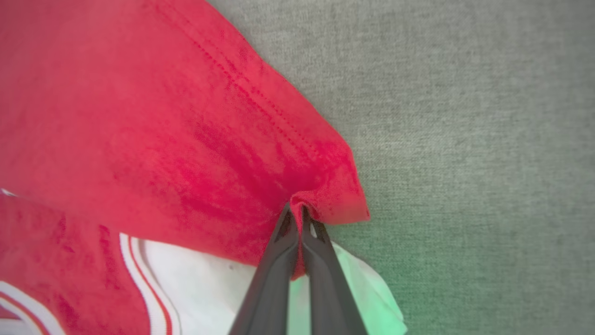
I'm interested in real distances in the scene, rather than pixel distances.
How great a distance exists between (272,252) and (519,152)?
0.101 meters

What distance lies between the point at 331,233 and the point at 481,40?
0.102 metres

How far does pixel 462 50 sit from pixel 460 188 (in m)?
0.057

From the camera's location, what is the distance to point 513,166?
3.41 inches

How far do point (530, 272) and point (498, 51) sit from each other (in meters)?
0.089

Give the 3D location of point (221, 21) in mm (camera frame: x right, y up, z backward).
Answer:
(-37, 72, -110)

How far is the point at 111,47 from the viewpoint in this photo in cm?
12.3

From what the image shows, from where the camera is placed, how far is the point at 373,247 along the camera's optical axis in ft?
0.317

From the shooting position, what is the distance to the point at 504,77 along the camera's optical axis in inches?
3.49

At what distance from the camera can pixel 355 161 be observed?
9.8cm

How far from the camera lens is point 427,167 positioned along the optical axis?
0.093 meters

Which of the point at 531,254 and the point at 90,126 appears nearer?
the point at 531,254

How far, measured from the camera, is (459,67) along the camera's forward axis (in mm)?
92

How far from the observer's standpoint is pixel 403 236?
9.4 cm

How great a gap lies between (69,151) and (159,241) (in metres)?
0.078

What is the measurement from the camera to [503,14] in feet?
0.295

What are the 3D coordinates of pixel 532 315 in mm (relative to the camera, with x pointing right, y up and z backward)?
(93, -59, -85)

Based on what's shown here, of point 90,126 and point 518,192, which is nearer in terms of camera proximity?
point 518,192

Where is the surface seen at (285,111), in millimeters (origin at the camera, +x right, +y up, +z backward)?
(-5, 25, -103)

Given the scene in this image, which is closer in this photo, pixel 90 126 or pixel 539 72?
pixel 539 72

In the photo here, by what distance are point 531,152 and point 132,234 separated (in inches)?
7.31
